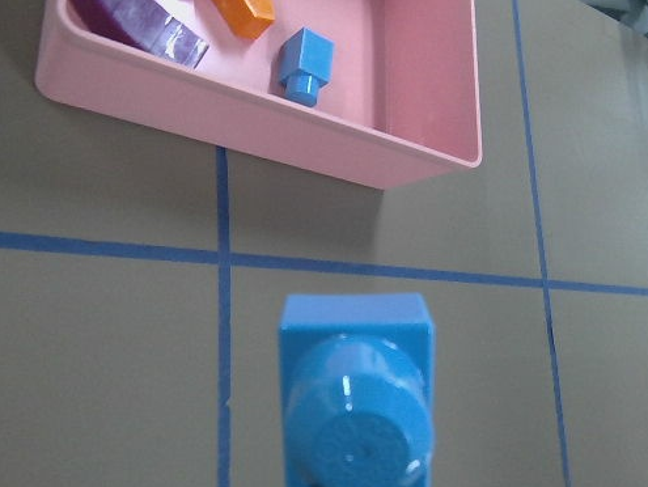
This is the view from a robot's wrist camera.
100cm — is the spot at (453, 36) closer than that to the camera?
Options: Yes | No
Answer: Yes
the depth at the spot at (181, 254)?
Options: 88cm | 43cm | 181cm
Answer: 43cm
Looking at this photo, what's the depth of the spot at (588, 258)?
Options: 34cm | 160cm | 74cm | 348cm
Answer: 74cm
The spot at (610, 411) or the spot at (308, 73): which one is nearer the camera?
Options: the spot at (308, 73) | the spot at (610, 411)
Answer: the spot at (308, 73)
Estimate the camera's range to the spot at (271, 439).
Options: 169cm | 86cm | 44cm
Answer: 44cm
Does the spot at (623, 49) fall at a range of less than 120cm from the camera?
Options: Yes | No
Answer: Yes
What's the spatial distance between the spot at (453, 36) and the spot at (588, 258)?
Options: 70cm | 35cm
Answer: 35cm
